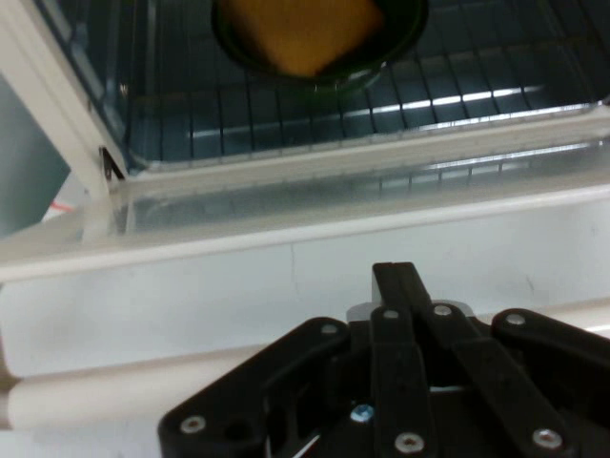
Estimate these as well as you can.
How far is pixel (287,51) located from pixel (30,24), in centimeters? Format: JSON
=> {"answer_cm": 17.0}
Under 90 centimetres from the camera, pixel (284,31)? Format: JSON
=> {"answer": true}
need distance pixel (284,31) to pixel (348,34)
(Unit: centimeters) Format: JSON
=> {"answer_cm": 4.6}
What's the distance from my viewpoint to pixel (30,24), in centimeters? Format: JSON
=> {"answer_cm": 30.1}
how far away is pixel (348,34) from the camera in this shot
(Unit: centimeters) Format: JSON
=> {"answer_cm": 41.7}
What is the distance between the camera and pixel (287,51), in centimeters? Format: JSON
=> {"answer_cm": 40.9}
